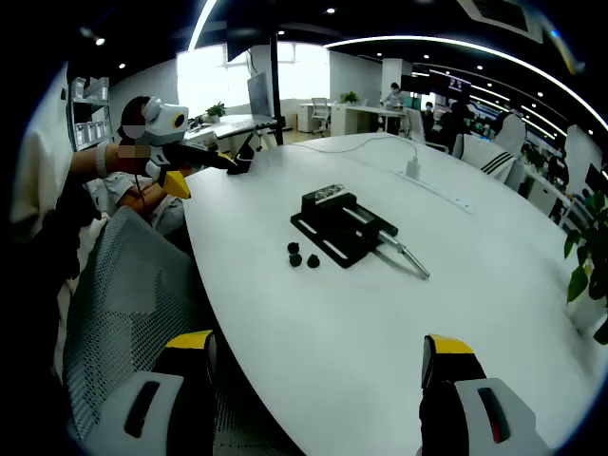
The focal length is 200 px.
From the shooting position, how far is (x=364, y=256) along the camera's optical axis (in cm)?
29.8

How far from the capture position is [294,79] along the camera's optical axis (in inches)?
137.75

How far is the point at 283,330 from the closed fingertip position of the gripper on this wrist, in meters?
0.105

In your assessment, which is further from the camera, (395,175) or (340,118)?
(340,118)

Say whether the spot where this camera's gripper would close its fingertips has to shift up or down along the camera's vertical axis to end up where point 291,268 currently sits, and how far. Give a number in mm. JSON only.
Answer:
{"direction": "up", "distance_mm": 23}

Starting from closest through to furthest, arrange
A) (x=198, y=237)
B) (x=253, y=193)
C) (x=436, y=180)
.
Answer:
(x=198, y=237), (x=253, y=193), (x=436, y=180)

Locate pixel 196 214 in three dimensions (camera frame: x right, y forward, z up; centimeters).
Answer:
(-27.3, 40.3, 6.3)

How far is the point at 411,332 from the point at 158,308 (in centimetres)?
30.0

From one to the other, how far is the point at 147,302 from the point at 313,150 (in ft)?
2.386

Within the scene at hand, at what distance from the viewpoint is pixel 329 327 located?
0.217m

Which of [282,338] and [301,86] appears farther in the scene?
[301,86]

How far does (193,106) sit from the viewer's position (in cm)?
271.7

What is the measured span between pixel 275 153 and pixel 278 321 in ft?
2.163

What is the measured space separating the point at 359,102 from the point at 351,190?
14.935ft

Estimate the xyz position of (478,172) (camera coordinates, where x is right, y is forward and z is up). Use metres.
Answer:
(0.793, 0.696, 0.336)

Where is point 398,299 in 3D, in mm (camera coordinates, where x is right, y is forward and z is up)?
(110, 241, -76)

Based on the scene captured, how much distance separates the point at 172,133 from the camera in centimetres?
22.4

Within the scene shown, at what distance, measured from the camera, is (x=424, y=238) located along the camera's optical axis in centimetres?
33.1

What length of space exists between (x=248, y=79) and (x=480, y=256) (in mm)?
1262

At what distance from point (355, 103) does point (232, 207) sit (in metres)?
4.472

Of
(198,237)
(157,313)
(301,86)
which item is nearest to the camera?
(157,313)

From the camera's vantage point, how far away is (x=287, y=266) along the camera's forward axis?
288mm

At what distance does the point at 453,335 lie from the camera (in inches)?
7.52

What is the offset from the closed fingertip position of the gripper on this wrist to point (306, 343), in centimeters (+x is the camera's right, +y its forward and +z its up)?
(-1.3, 7.7, -5.0)

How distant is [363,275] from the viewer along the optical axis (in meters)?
0.273

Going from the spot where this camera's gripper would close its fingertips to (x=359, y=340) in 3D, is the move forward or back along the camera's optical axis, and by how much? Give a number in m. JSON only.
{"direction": "forward", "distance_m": 0.077}

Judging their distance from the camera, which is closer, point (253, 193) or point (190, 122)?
point (253, 193)
